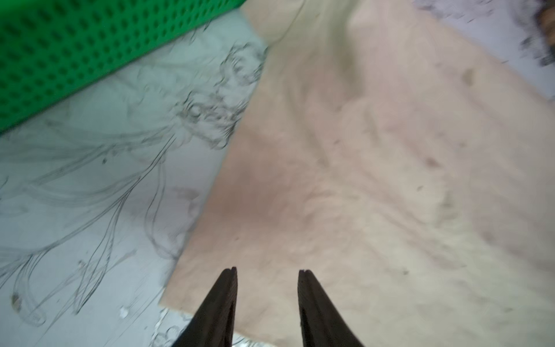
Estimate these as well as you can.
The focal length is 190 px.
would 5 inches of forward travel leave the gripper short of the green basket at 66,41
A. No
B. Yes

A.

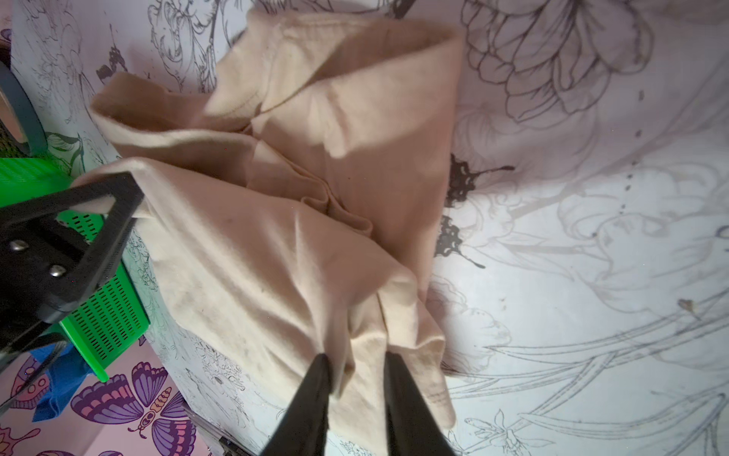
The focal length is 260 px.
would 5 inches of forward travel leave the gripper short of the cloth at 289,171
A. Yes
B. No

B.

